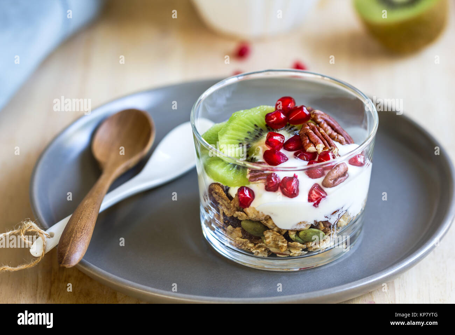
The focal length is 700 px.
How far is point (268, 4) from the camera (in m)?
0.485
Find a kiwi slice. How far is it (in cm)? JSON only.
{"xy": [236, 138], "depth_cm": 31.7}
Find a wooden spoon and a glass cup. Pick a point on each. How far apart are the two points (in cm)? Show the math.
Wooden spoon: pixel (113, 162), depth ~ 36.9 cm
Glass cup: pixel (281, 207), depth ~ 29.1 cm
Difference across the image ~ 8.5 cm
Depth difference = 36.9 - 29.1 = 7.8 cm
Distance = sqrt(difference across the image**2 + depth difference**2) = sqrt(8.5**2 + 7.8**2) = 11.5 cm
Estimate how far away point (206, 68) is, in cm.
50.4
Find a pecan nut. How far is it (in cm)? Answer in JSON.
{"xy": [330, 127], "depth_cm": 32.3}
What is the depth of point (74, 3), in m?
0.494
